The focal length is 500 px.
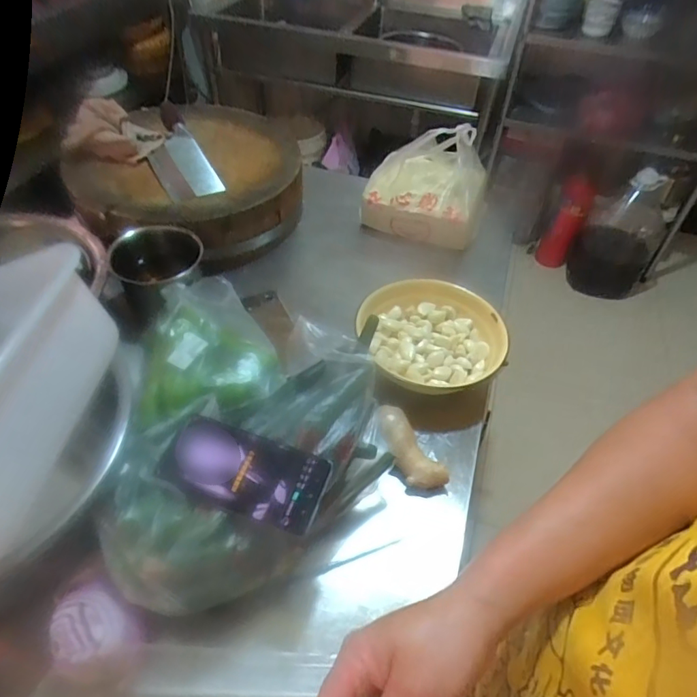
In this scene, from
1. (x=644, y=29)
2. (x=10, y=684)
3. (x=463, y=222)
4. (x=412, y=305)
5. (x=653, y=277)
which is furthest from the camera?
(x=653, y=277)

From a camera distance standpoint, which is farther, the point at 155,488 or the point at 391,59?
the point at 391,59

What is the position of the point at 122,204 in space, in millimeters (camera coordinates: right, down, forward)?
(-356, -227, 785)

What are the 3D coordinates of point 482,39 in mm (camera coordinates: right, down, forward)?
(569, -1310, 2110)

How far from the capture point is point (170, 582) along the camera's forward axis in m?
0.43

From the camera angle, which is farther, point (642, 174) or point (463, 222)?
point (642, 174)

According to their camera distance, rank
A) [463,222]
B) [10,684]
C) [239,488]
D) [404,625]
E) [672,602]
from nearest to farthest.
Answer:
1. [672,602]
2. [404,625]
3. [239,488]
4. [10,684]
5. [463,222]

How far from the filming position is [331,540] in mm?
564

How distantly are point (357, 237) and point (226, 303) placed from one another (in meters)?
0.41

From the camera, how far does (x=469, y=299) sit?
0.76 meters

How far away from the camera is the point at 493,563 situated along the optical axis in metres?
0.31

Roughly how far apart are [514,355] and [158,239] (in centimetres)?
129.6

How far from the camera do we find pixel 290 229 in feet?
3.03

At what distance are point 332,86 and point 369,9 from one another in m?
0.53

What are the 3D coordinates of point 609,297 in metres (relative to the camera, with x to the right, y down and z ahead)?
(1.029, -0.203, 1.965)

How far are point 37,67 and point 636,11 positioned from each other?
2033 mm

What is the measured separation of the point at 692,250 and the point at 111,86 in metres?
2.59

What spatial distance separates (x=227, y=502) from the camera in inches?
17.78

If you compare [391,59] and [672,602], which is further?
[391,59]

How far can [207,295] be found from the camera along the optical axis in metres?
0.65

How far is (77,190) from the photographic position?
804mm

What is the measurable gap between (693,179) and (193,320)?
193.4 centimetres

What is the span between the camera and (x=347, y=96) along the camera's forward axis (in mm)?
2054
